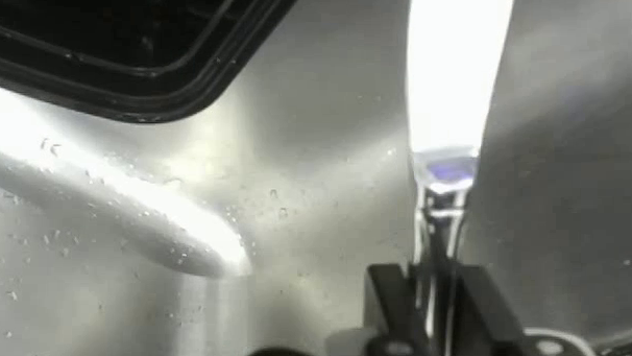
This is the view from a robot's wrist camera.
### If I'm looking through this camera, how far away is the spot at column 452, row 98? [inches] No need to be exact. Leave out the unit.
6

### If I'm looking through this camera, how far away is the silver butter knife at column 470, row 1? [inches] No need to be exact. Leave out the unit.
5

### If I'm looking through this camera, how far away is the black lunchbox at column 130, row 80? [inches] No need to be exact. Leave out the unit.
12

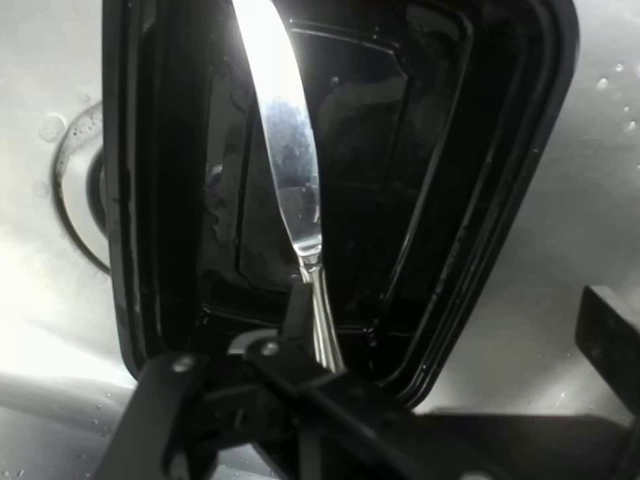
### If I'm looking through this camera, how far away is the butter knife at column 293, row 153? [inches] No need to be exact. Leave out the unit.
8

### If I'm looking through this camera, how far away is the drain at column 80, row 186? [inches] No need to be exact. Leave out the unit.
9

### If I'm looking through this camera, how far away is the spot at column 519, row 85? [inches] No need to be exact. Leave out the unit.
7

